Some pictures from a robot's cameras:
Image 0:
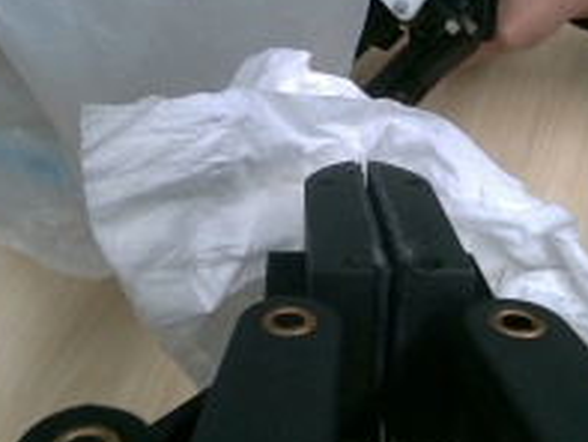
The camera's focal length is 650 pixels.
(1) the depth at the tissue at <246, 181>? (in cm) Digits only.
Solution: 12.2
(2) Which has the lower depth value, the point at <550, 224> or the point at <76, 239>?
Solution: point at <550, 224>
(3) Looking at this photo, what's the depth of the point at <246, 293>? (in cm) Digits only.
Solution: 11.4
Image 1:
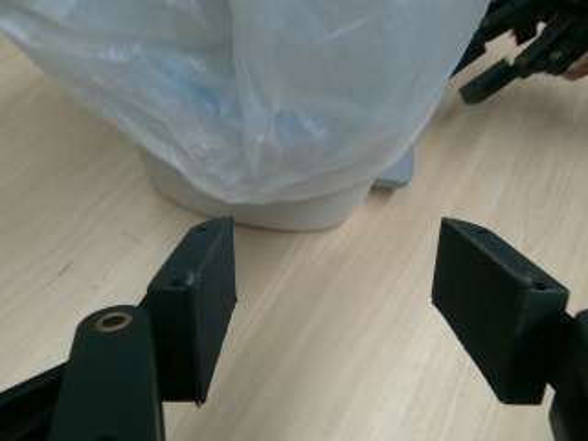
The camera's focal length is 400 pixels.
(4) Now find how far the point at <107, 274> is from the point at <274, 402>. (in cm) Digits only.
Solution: 14.0
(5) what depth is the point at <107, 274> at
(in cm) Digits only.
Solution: 27.3
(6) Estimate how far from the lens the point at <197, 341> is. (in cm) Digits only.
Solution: 7.3
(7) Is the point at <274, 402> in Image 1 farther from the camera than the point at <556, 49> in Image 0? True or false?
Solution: false
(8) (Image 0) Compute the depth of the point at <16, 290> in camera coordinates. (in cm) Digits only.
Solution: 35.8
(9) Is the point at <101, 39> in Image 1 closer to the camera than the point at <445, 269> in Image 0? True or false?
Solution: false
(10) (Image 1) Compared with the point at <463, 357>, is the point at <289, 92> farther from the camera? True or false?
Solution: false
